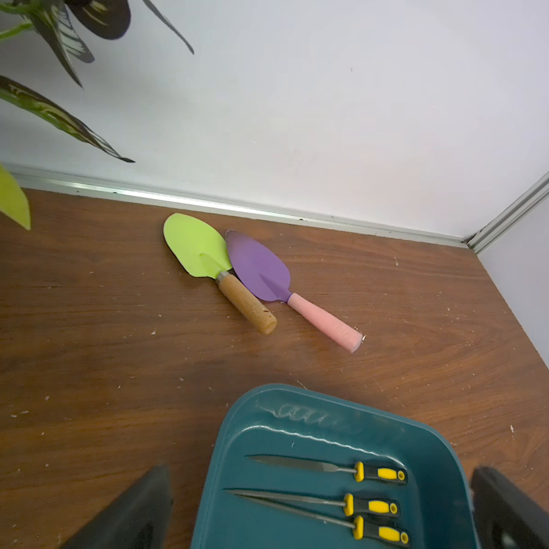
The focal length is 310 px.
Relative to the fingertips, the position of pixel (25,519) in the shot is lower.
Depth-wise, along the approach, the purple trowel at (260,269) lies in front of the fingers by 31.0 centimeters.
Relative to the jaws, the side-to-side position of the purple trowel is 7.3 centimeters left.
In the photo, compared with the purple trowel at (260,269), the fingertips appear lower.
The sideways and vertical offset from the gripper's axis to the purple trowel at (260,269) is 7.3 centimeters left and 6.2 centimeters down.
